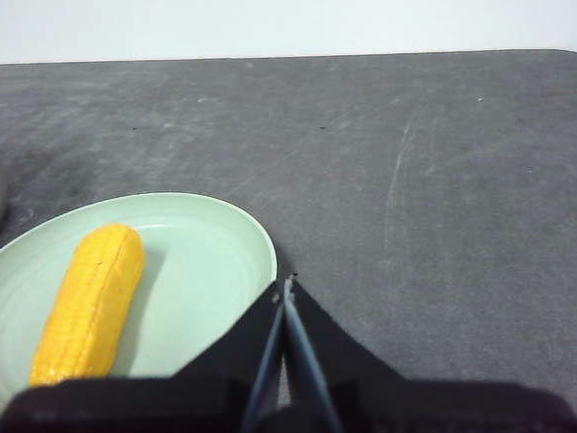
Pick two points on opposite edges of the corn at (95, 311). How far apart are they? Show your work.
Physical size ≈ 3.9 cm
Edges: (57, 298), (123, 321)
Apparent size = √((123 - 57)² + (321 - 298)²) = 70 px
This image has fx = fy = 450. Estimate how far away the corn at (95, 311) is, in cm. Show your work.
Depth = focal length · physical size / apparent size = 450 · 3.9 / 70 = 25.1 cm
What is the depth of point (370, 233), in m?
0.349
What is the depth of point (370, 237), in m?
0.344
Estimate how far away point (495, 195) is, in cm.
37.9
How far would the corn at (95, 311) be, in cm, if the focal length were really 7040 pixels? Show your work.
Depth = focal length · physical size / apparent size = 7040 · 3.9 / 70 = 392.2 cm
